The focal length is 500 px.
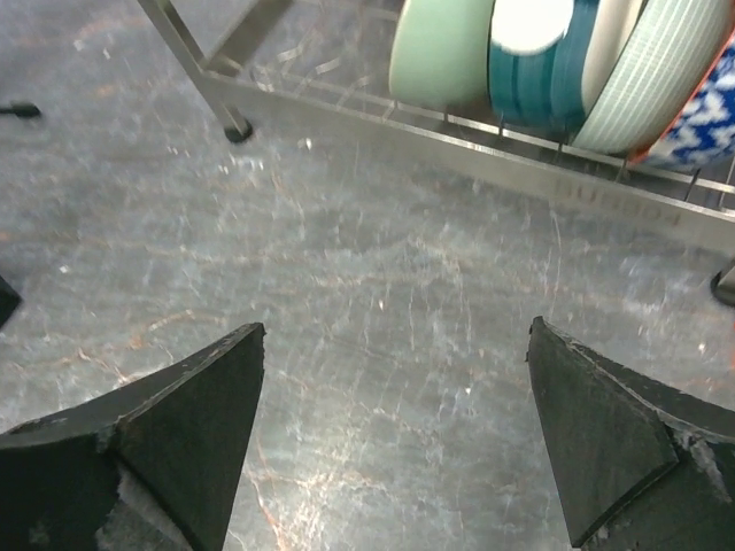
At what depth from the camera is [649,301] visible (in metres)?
0.284

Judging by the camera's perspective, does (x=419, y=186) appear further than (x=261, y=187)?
No

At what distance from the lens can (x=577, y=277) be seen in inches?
11.85

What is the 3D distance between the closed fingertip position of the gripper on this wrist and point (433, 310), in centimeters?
17.1

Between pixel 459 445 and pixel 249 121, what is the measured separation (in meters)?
0.319

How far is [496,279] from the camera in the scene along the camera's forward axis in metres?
0.314

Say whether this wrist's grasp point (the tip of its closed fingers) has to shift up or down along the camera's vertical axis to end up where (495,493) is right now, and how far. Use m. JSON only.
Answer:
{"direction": "down", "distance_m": 0.100}

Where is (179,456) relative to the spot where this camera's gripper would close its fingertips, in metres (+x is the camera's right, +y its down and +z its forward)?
(-0.043, 0.016, -0.055)

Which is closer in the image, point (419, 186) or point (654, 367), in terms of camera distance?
point (654, 367)

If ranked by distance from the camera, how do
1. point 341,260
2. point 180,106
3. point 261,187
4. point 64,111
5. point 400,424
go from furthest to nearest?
point 64,111 → point 180,106 → point 261,187 → point 341,260 → point 400,424

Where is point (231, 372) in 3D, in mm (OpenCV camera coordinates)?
(-32, 23, 121)

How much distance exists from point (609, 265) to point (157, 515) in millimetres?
287

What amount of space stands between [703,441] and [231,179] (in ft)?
1.293

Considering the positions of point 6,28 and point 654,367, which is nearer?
point 654,367

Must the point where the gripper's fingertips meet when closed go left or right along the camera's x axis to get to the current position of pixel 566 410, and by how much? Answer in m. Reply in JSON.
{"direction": "right", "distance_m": 0.037}

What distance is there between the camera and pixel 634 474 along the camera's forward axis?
0.259 feet

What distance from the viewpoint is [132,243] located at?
407mm

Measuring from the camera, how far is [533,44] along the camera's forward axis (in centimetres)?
23.1

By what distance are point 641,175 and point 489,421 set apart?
0.186 m

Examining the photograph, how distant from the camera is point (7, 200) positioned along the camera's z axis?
1.540 feet

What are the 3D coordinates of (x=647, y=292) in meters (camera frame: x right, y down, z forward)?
(0.168, 0.010, 0.286)

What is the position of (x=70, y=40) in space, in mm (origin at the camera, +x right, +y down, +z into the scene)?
(-322, -256, 561)

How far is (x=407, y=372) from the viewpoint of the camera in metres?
0.303

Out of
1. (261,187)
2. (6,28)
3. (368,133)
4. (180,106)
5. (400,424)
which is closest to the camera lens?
(400,424)

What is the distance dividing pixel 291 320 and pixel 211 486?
23.3 centimetres

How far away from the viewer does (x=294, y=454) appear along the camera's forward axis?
300 mm

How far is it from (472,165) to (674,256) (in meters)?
0.138
